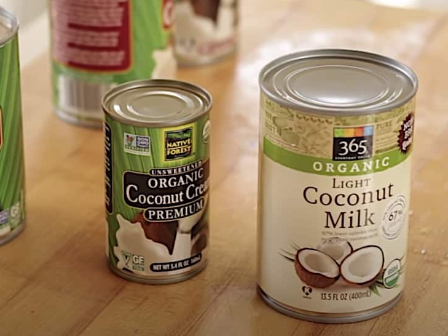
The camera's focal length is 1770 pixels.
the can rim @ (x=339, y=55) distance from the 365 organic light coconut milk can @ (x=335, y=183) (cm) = 8
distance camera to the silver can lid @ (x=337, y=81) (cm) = 83
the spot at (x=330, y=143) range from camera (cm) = 79
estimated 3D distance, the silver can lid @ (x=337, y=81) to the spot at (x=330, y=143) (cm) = 5
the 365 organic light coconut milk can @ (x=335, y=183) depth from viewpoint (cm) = 81
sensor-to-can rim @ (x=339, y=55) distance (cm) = 85
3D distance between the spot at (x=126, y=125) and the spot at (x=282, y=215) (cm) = 9
